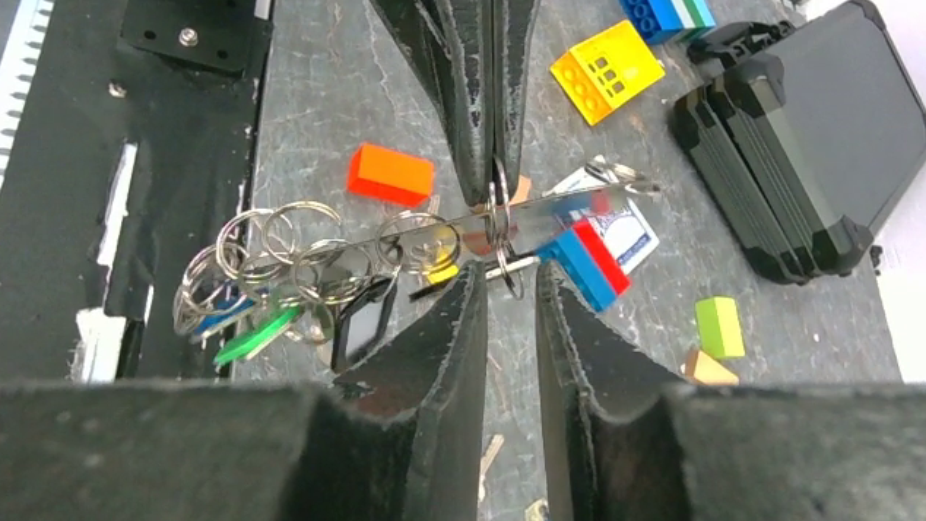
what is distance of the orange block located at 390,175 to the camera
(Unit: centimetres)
Roughly 41.1 centimetres
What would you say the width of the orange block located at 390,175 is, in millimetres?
Roughly 34 millimetres
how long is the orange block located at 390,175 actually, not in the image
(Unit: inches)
Roughly 2.2 inches
